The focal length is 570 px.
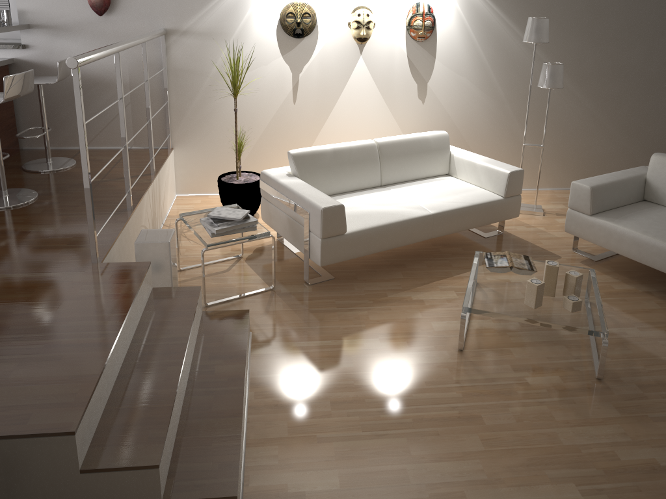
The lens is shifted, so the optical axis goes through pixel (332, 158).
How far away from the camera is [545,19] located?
455 cm

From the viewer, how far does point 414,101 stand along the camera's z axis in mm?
5232

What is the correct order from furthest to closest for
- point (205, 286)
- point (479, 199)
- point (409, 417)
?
point (479, 199)
point (205, 286)
point (409, 417)

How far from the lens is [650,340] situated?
314cm

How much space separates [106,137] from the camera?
198 inches

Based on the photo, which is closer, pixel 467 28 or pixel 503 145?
pixel 467 28

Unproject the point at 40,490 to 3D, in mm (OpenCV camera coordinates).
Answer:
(-948, 1077, 1846)

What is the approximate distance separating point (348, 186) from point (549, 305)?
1685 millimetres

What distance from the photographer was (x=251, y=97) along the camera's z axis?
5.07 meters

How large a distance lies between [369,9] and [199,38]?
1478 millimetres

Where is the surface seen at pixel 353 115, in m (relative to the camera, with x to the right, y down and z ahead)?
(0.19, -0.40, 5.21)

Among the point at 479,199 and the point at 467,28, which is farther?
the point at 467,28

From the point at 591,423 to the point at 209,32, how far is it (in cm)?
394

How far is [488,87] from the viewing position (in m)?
5.27

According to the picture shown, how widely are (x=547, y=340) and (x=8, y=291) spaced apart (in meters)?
2.75

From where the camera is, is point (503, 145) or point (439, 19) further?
point (503, 145)

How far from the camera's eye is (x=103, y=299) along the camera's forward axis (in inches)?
101

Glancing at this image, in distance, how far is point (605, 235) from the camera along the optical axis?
3834mm

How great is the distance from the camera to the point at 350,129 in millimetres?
5245

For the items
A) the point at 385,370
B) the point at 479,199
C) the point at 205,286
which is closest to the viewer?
the point at 385,370

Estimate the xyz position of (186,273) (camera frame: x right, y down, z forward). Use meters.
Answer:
(-0.97, 0.77, 3.78)

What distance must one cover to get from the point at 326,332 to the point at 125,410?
4.20ft

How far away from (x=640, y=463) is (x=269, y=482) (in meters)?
1.49
